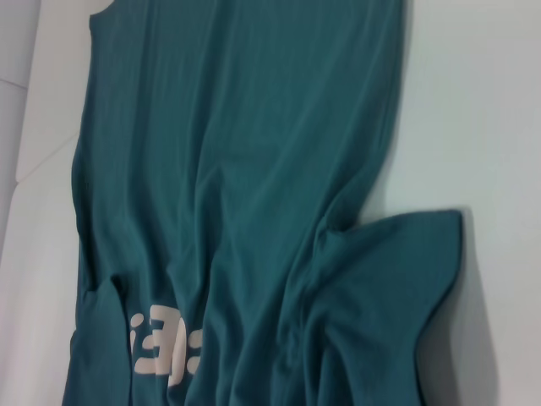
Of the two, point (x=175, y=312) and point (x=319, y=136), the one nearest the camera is point (x=319, y=136).
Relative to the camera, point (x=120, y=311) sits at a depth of 488 mm.
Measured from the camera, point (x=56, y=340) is 625 mm away.
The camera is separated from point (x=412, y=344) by 246 mm.
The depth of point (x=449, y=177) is 263 mm.
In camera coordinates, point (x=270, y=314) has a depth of 330 mm.
